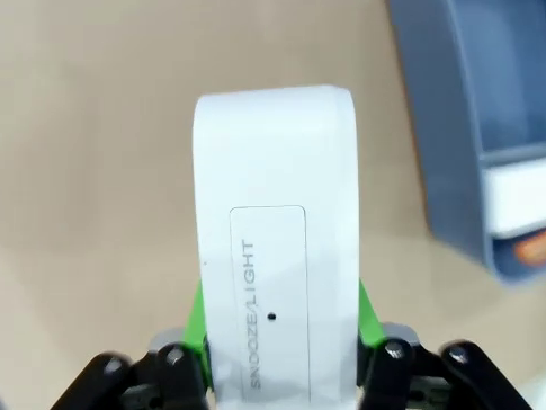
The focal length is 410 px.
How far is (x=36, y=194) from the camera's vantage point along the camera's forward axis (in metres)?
0.285

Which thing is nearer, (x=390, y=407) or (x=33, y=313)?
(x=390, y=407)

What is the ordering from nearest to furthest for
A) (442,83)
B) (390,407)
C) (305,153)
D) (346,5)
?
1. (390,407)
2. (305,153)
3. (442,83)
4. (346,5)

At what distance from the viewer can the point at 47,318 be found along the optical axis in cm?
30.3

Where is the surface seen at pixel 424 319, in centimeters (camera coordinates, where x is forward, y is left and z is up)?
(36.1, -14.4, -11.0)

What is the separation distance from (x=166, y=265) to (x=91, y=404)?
0.747ft

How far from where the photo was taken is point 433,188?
1.019 feet

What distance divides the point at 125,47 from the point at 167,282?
0.184 m

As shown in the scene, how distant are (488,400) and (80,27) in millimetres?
327

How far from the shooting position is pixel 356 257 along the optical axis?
0.111 meters

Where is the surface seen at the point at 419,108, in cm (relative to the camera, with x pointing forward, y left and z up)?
(29.7, -11.3, 7.4)

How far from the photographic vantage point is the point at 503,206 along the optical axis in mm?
258

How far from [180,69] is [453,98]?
7.62 inches

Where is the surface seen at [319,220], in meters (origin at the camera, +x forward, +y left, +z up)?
(0.110, -0.012, -0.004)

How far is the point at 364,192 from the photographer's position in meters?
0.326

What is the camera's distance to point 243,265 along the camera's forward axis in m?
0.112

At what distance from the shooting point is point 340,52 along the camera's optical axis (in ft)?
0.989

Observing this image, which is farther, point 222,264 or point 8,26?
point 8,26

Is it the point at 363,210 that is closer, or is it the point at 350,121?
the point at 350,121

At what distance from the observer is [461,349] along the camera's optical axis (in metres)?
0.102

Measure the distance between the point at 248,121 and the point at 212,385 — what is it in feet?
0.265

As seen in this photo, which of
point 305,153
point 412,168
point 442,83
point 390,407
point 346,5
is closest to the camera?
point 390,407

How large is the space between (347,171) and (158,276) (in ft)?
0.788
